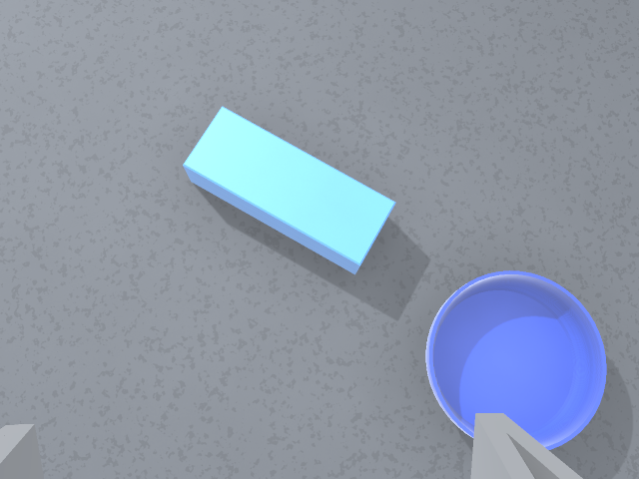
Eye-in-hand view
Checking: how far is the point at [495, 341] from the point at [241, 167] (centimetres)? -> 16.0
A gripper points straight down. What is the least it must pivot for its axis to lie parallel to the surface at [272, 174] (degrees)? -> 90
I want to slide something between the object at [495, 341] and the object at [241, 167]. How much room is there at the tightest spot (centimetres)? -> 4.5
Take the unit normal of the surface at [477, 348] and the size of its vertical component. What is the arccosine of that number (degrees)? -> 0
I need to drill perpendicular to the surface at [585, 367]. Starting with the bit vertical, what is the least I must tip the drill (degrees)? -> 71
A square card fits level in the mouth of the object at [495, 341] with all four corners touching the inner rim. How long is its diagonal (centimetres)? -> 8.4
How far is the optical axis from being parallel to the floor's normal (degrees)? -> 13
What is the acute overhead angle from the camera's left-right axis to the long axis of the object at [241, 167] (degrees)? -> 30
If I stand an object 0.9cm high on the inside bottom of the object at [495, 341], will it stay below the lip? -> yes
